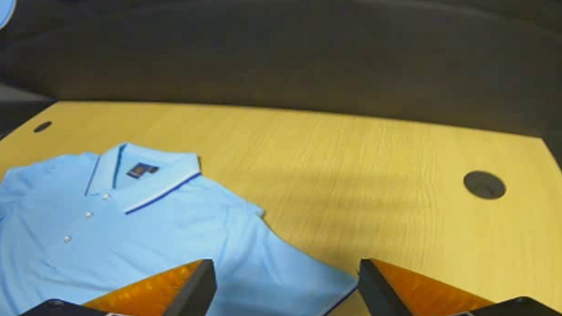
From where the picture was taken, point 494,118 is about 15.0 in away.
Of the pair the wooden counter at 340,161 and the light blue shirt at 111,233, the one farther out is the wooden counter.
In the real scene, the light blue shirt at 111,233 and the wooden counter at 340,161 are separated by 12.2 in, point to point.
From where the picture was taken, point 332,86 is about 16.7 in away.
